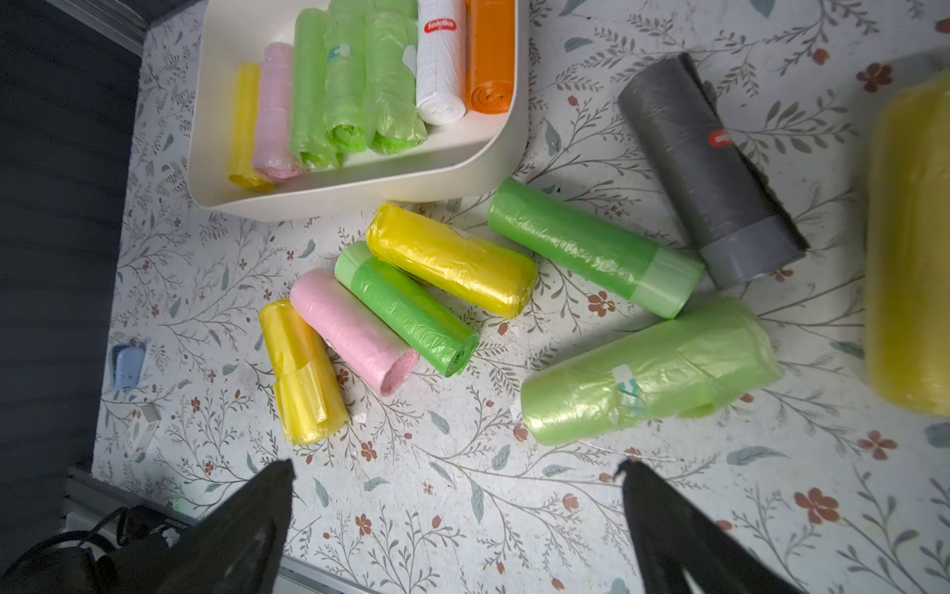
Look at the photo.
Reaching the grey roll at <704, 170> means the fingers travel 15.2 cm right, 5.8 cm up and 15.8 cm forward.
